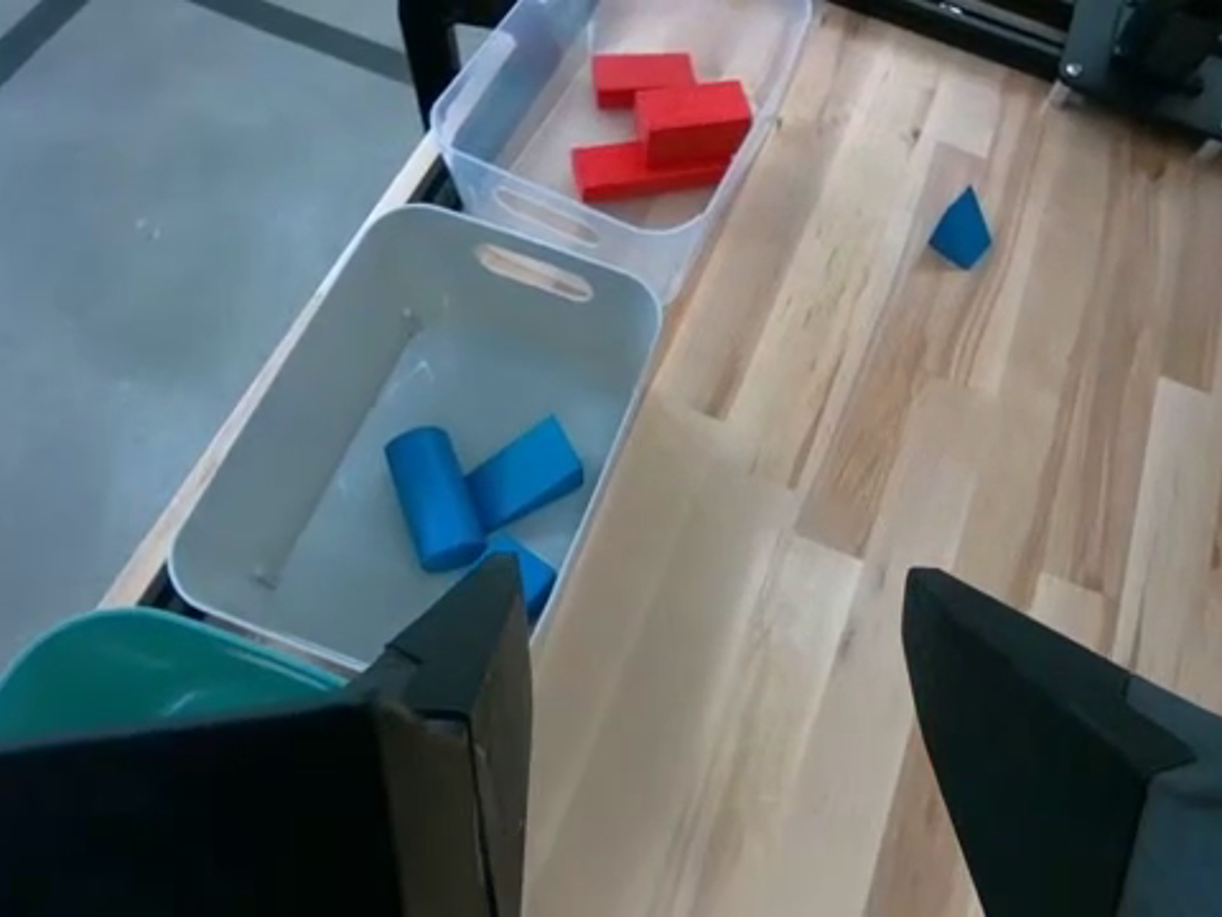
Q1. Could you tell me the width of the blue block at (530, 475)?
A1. 3.4 centimetres.

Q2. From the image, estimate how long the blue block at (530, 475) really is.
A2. 5.4 centimetres.

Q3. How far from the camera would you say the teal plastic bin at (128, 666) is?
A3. 32.1 centimetres.

